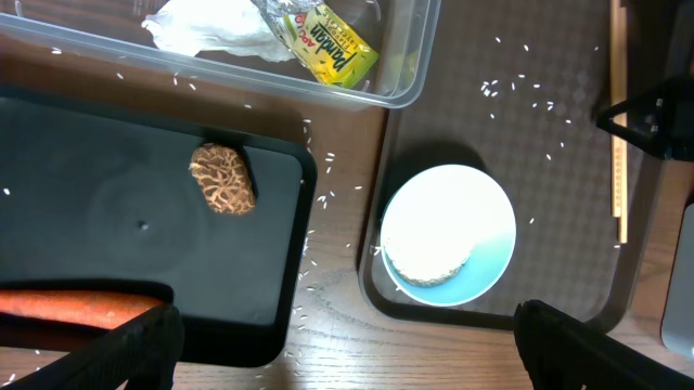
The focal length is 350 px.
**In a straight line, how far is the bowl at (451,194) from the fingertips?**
The bowl is 0.242 meters away.

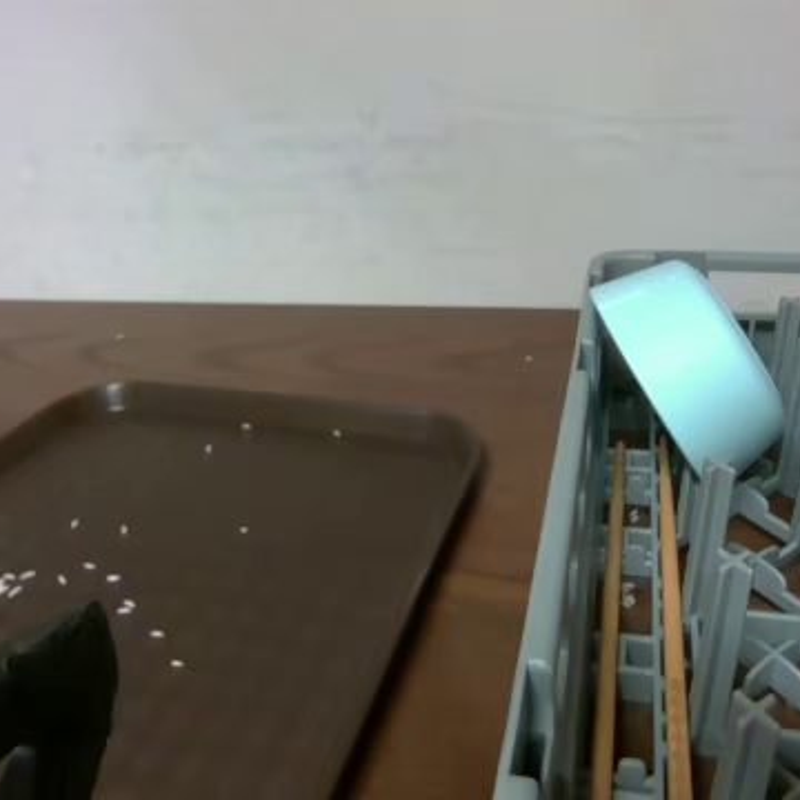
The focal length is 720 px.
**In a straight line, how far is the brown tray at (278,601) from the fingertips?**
The brown tray is 0.267 meters away.

